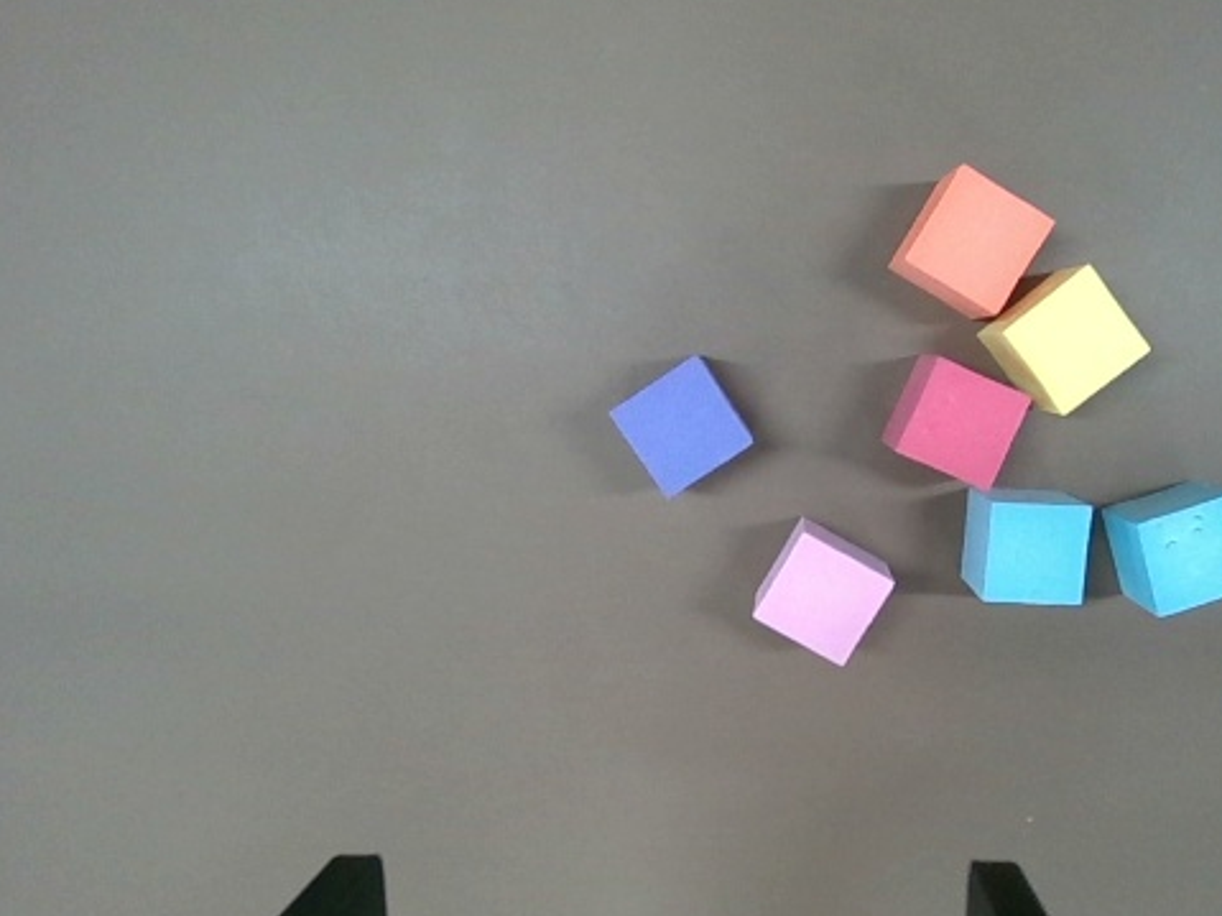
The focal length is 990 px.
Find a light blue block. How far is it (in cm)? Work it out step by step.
Pixel: (1179, 544)
Endpoints: (1163, 492), (1199, 606)
Apparent size = √((1199 - 1163)² + (606 - 492)²) = 120 px
True size ≈ 7.3 cm
Distance = focal length × true size / apparent size = 990 × 7.3 / 120 = 60.2 cm
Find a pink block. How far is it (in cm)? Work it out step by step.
Pixel: (827, 585)
Endpoints: (795, 642), (851, 544)
Apparent size = √((851 - 795)² + (642 - 544)²) = 113 px
True size ≈ 6.7 cm
Distance = focal length × true size / apparent size = 990 × 6.7 / 113 = 58.7 cm
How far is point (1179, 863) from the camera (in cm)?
68.1
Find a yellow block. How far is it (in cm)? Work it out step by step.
Pixel: (1067, 340)
Endpoints: (1011, 381), (1117, 301)
Apparent size = √((1117 - 1011)² + (381 - 301)²) = 133 px
True size ≈ 7.2 cm
Distance = focal length × true size / apparent size = 990 × 7.2 / 133 = 53.6 cm
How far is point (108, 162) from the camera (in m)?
0.599
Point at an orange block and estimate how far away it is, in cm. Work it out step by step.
Pixel: (975, 238)
Endpoints: (938, 297), (1005, 188)
Apparent size = √((1005 - 938)² + (297 - 188)²) = 128 px
True size ≈ 6.8 cm
Distance = focal length × true size / apparent size = 990 × 6.8 / 128 = 52.6 cm
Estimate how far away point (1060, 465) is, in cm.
63.1
